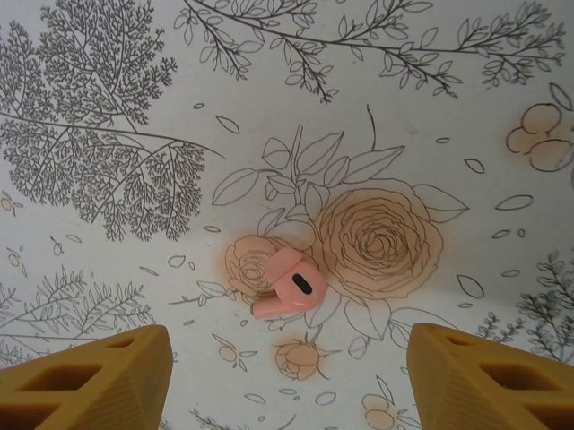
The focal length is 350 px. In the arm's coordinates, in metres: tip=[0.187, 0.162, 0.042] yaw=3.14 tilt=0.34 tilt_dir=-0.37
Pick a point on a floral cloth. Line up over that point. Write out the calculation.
Floral cloth: at (108, 133)
Where the gripper would land: (306, 309)
Gap right in the picture ≈ -0.077 m
Gap up in the picture ≈ 0.050 m
Picture right, in the arm's axes = (cos(yaw), sin(yaw)) = (cos(3.14), sin(3.14)) = (-1.000, 0.002)
Picture up, in the arm's axes = (-sin(yaw), cos(yaw)) = (-0.002, -1.000)
Move = gap right * picture right + gap up * picture up = -0.077 * (-1.000, 0.002) + 0.050 * (-0.002, -1.000) = (0.077, -0.050) m
Target = tip + move = (0.187, 0.162) + (0.077, -0.050) = (0.264, 0.112) m
Length of the move = sqrt(0.077^2 + (-0.050)^2) = 0.092 m
Lined up already (within 0.02 m)? 0.092 >= 0.02, so no
